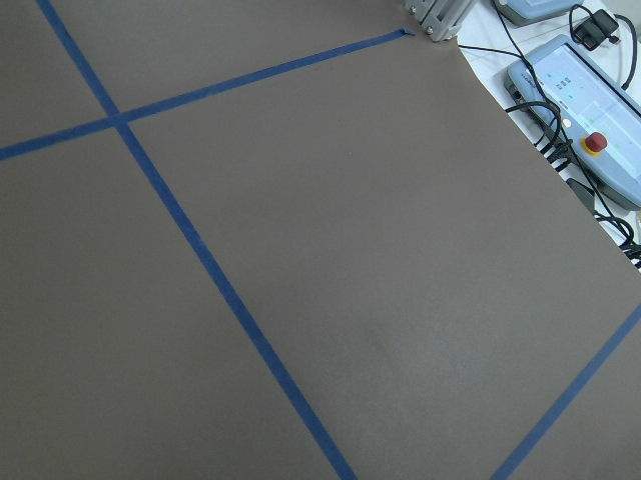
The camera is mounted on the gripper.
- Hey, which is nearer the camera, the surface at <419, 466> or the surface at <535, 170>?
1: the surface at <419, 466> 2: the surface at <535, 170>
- 1
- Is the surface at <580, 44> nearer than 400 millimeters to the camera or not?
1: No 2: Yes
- 1
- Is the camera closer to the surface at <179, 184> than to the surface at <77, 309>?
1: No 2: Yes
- 1
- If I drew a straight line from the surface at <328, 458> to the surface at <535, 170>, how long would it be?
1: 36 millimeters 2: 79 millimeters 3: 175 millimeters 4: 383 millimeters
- 4
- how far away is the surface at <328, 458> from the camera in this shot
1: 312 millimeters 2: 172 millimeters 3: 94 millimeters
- 1
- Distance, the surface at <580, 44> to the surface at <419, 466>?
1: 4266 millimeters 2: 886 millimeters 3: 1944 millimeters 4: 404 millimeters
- 2
